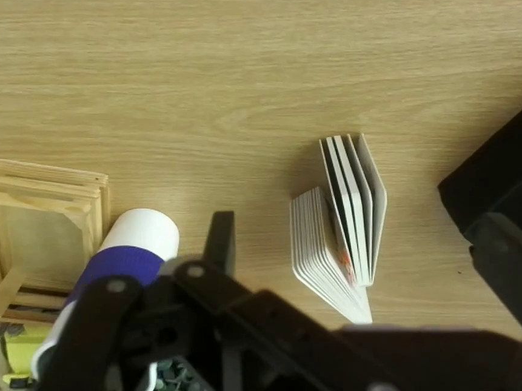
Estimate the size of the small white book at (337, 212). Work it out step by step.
True span ≈ 14.6 cm
Edges: (326, 301), (348, 135)
Apparent span = √((348 - 326)² + (301 - 135)²) = 167 px
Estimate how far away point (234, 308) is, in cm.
9.3
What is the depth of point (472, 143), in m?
0.403
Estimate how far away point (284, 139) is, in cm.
40.3
